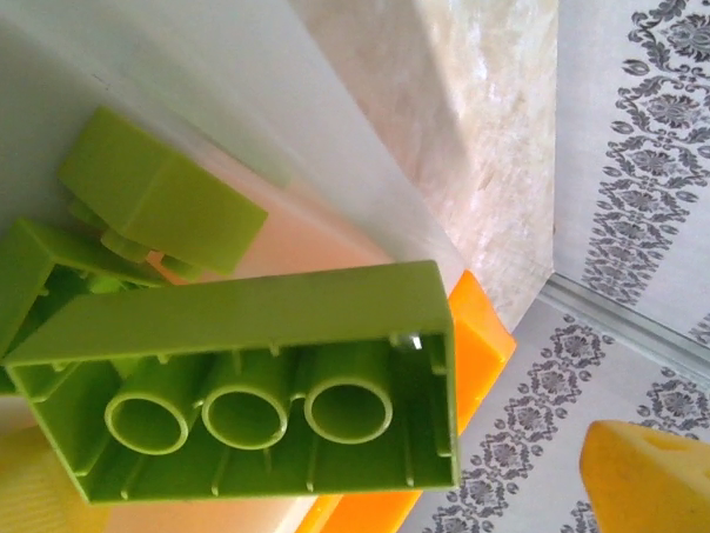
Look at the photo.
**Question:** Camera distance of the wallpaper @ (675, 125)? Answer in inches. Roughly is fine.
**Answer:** The wallpaper @ (675, 125) sits about 12 inches away.

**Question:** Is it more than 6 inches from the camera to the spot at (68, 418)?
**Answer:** nope

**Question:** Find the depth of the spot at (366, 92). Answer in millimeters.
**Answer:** Its depth is about 169 millimeters.

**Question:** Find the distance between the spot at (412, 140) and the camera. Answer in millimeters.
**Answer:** 209 millimeters.

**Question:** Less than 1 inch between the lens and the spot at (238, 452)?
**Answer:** nope

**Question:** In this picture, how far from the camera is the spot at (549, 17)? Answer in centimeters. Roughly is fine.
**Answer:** About 25 centimeters from the camera.

